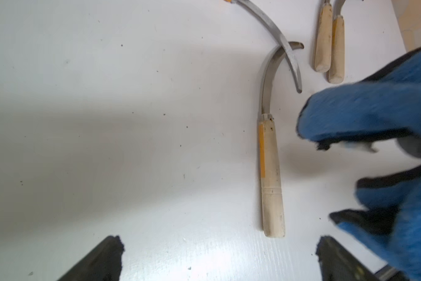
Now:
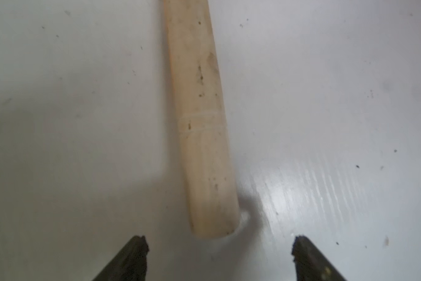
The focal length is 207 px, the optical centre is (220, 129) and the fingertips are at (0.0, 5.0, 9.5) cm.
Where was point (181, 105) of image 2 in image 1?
[269, 182]
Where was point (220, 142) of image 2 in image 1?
[278, 200]
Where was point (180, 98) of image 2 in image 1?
[265, 180]
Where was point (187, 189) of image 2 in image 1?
[267, 216]
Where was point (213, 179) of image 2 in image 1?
[280, 213]
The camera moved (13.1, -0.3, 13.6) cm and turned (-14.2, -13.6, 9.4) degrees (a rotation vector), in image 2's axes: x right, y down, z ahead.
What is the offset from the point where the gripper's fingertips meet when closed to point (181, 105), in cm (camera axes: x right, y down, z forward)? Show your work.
Same point in image 1: (269, 182)
Lens distortion: small
Without the rotation = (269, 182) rotated by (14.2, 13.6, -9.4) degrees = (327, 119)
Disparity in x = 327 - 181 = 146 px
Pixels from centre = 327 - 220 = 107 px
Depth = (focal length × move right - pixels from centre × move ahead) / disparity = (207 × 13.1 - 107 × 13.6) / 146 = (2711.7 - 1455.2) / 146 = 1256.5 / 146 = 8.6 cm
Right of the camera = (x - centre x) × depth / focal length = (181 - 220) × 8.6 / 207 = -1.6 cm
Down from the camera = (y - centre y) × depth / focal length = (105 - 129) × 8.6 / 207 = -1.0 cm
From the fingertips = (right, down, depth) - fingertips = (-1.6, -1.0, 8.6) - (0.0, 5.0, 9.5) = (-1.6, -6.0, -0.9) cm
Between the fingers? no
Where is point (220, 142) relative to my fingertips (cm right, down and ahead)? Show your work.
Same point in image 1: (278, 200)
Lens distortion: small
Without the rotation = (278, 200) rotated by (14.2, 13.6, -9.4) degrees = (339, 136)
Disparity in x = 339 - 220 = 119 px
Pixels from centre = 339 - 220 = 119 px
Depth = (focal length × move right - pixels from centre × move ahead) / disparity = (207 × 13.1 - 119 × 13.6) / 119 = (2711.7 - 1618.4) / 119 = 1093.3 / 119 = 9.2 cm
Right of the camera = (x - centre x) × depth / focal length = (220 - 220) × 9.2 / 207 = 0.0 cm
Down from the camera = (y - centre y) × depth / focal length = (142 - 129) × 9.2 / 207 = 0.6 cm
From the fingertips = (right, down, depth) - fingertips = (0.0, 0.6, 9.2) - (0.0, 5.0, 9.5) = (0.0, -4.4, -0.3) cm
Between the fingers? no
